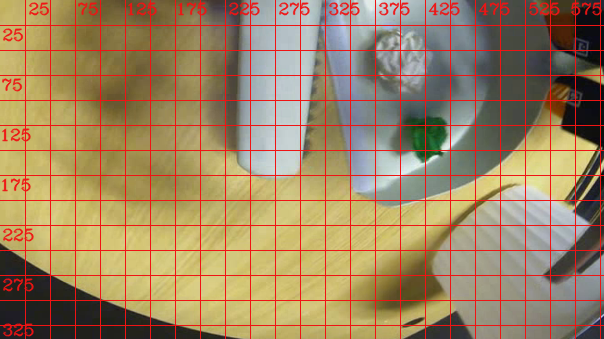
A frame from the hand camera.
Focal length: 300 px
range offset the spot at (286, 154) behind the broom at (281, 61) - 1.2 inches.
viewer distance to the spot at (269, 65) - 4.7 inches.
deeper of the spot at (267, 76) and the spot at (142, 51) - The spot at (142, 51).
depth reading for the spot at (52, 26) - 5.4 inches.
